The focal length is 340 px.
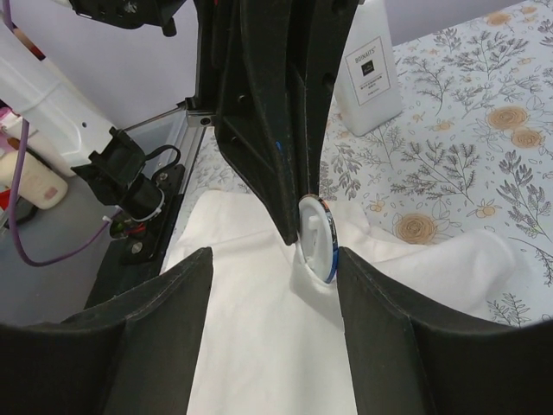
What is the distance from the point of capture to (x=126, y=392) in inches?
2.62

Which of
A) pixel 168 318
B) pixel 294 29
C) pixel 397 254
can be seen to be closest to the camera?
pixel 168 318

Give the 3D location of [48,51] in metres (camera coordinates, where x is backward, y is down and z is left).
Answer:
(-0.696, -0.331, 0.473)

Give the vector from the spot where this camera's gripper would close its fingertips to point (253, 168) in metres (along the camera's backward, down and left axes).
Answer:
(-0.046, -0.044, 0.012)

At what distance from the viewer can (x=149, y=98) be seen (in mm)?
772

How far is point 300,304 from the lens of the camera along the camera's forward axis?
0.352m

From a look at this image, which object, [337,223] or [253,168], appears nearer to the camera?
[253,168]

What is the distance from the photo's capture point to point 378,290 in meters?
0.095

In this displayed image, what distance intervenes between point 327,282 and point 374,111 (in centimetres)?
35.5

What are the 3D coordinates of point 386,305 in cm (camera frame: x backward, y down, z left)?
(-8.4, 2.3, -2.7)

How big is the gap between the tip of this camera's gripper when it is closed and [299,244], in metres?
0.030

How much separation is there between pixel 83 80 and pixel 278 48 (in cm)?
76.5

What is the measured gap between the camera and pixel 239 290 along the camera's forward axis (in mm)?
395

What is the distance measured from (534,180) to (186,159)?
0.519 metres

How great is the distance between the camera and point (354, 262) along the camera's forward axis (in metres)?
0.121

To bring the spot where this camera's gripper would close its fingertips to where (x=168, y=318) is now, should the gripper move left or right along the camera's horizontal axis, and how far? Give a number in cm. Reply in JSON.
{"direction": "left", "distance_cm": 2.7}

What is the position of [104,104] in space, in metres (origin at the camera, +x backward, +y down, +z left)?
(-0.787, -0.250, 0.402)

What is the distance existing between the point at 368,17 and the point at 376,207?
207 mm

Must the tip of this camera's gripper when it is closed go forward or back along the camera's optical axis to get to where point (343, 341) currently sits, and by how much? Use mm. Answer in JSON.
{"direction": "forward", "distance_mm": 163}

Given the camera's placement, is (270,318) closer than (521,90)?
Yes

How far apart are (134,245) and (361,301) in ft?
1.595

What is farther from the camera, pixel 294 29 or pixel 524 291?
pixel 524 291

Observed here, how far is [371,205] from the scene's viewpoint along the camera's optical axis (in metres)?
0.394

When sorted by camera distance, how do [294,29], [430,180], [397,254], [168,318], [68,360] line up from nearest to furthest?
1. [68,360]
2. [168,318]
3. [294,29]
4. [397,254]
5. [430,180]

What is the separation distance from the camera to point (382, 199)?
1.292 feet

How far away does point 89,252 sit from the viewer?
22.66 inches

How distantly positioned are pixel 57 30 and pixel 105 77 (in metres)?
0.113
